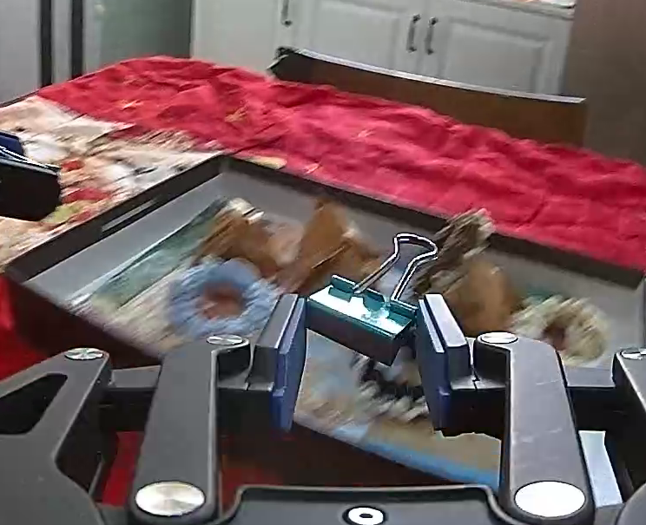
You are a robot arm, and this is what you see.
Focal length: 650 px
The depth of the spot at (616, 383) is 3.4 in.
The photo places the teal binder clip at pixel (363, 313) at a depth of 5.6 in.
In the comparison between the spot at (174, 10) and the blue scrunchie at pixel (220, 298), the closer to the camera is the blue scrunchie at pixel (220, 298).
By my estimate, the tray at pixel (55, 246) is 14.0 in from the camera.
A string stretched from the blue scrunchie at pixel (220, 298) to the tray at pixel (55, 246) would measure 4.0 in.
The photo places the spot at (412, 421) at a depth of 12.1 in.
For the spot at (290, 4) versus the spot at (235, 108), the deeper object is the spot at (290, 4).
